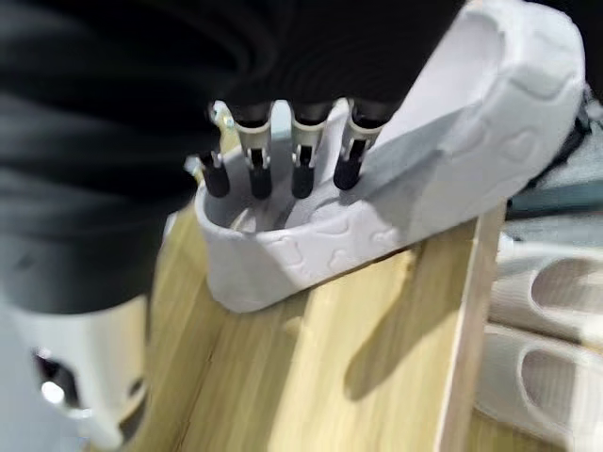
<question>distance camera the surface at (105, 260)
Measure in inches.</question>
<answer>Its depth is about 2.2 inches.</answer>
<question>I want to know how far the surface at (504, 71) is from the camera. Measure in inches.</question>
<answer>Depth: 3.3 inches.</answer>
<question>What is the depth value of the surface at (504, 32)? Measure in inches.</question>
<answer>Maybe 3.5 inches.</answer>
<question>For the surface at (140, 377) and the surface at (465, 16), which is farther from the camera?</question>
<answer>I think the surface at (465, 16).</answer>
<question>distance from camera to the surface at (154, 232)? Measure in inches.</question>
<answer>The surface at (154, 232) sits about 2.4 inches away.</answer>
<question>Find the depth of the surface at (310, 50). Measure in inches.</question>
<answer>Somewhere near 2.2 inches.</answer>
